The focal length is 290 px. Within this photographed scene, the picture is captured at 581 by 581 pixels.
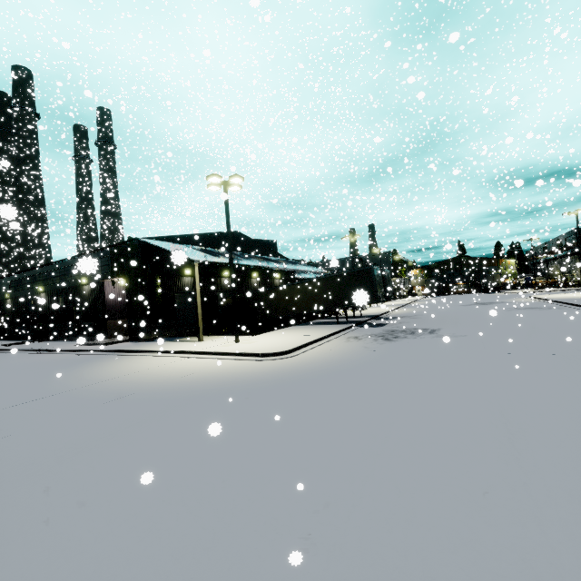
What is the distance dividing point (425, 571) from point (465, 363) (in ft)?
27.8

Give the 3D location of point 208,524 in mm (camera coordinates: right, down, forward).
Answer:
(-1009, 2870, 3566)

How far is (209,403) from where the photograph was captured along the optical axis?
7.93m

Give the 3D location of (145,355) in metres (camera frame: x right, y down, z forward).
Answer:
(-8.41, 3.77, 16.88)

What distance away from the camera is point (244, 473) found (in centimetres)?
455

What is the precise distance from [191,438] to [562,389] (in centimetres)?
854

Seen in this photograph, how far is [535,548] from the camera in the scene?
289 centimetres

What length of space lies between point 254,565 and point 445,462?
3.09 metres

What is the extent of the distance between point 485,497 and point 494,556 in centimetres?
92

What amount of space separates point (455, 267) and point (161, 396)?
280 ft

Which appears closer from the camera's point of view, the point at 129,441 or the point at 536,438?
the point at 536,438

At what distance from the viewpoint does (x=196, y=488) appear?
4.27m

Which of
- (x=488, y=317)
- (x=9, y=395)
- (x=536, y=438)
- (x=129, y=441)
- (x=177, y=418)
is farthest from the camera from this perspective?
(x=488, y=317)

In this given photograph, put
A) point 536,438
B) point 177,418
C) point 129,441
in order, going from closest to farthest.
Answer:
1. point 536,438
2. point 129,441
3. point 177,418

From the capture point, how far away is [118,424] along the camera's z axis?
699cm

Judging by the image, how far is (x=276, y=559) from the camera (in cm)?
301

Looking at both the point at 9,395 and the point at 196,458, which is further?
the point at 9,395

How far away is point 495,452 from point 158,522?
16.3ft

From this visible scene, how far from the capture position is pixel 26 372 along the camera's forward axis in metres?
14.8

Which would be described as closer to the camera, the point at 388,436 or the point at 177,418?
the point at 388,436

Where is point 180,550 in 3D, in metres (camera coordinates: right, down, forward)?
(-1.22, 2.88, 3.22)

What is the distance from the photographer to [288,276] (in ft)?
137

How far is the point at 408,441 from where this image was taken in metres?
5.12
